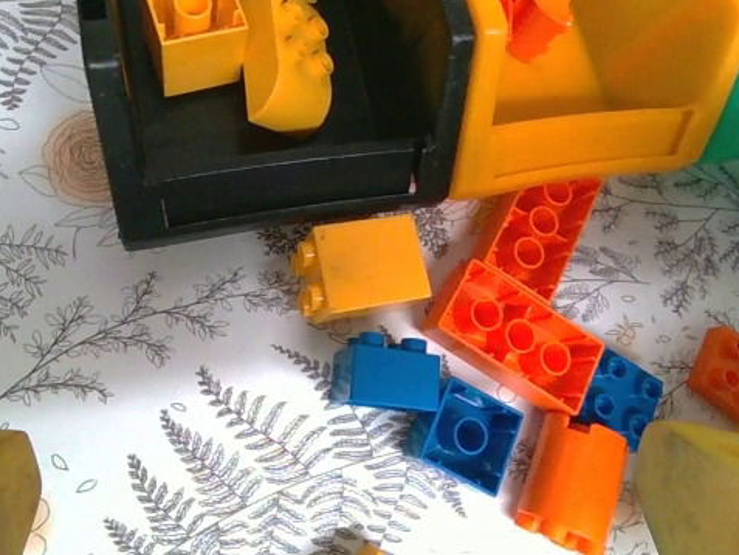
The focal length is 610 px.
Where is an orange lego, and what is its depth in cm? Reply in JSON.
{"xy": [572, 489], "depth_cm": 21.1}
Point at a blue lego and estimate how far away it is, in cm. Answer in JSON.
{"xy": [468, 437], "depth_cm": 22.0}
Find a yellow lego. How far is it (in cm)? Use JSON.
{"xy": [358, 267], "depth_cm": 21.3}
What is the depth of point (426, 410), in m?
0.20
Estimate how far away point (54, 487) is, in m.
0.20
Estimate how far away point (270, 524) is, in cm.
21.3
